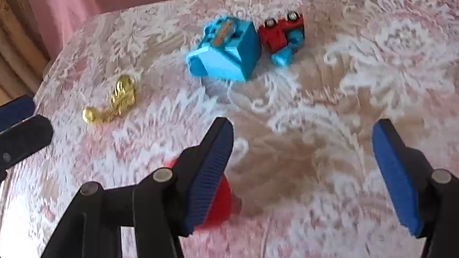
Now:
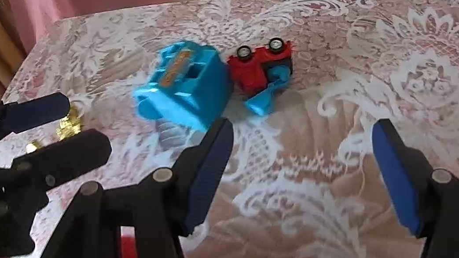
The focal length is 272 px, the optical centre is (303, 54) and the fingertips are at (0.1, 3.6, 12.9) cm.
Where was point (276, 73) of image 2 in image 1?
[293, 36]
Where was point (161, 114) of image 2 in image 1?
[207, 71]
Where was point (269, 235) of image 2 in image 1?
[294, 144]
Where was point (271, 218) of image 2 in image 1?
[295, 132]
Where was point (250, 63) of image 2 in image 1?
[274, 29]
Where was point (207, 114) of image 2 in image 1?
[246, 65]
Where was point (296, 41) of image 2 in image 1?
[306, 17]
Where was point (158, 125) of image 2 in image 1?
[203, 81]
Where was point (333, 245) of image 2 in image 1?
[340, 147]
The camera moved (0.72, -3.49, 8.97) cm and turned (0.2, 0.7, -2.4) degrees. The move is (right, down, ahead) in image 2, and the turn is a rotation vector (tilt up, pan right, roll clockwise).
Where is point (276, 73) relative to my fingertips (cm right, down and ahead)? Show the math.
In image 1: (293, 36)
Lens distortion: small
Corrected for the turn = (293, 36) rotated by (-0.2, -0.7, 2.4) degrees = (290, 36)
Disparity in y = 36 − 73 = -37 px
Pixels from centre = 36 − 54 = -18 px
Depth = (focal length × move down − pixels from centre × move ahead) / disparity = (272 × (-3.49) − (-18) × 8.97) / (-37) = (-949.28 − (-161.46)) / (-37) = -787.82 / (-37) = 21.3 cm
Right of the camera = (x − centre x) × depth / focal length = (276 − 303) × 21.3 / 272 = -2.1 cm
Down from the camera = (y − centre y) × depth / focal length = (73 − 54) × 21.3 / 272 = 1.5 cm
From the fingertips = (right, down, depth) − fingertips = (-2.1, 1.5, 21.3) − (0.1, 3.6, 12.9) = (-2.2, -2.1, 8.4) cm
Between the fingers? no
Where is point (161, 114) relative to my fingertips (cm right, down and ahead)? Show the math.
In image 1: (207, 71)
Lens distortion: too large to triangulate
Estimated depth ≈ 20.0 cm
Right of the camera ≈ -11.8 cm
Down from the camera ≈ 5.0 cm
From the fingertips = (right, down, depth) − fingertips = (-11.8, 5.0, 20.0) − (0.1, 3.6, 12.9) = (-11.9, 1.4, 7.1) cm
Between the fingers? no
